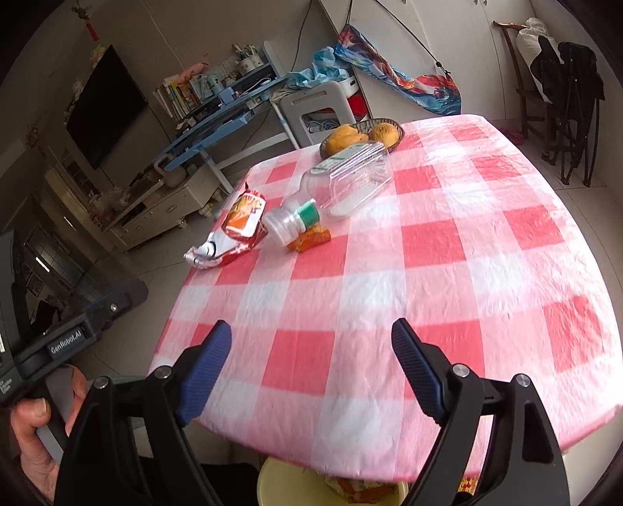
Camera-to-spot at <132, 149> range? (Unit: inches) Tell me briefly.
58.3 inches.
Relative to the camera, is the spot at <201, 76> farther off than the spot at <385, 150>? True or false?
True
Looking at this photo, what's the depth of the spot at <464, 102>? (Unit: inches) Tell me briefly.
32.5 inches.
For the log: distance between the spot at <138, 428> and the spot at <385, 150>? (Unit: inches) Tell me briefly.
Close to 24.9 inches.
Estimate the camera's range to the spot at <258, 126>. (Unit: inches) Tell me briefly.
52.0 inches from the camera.
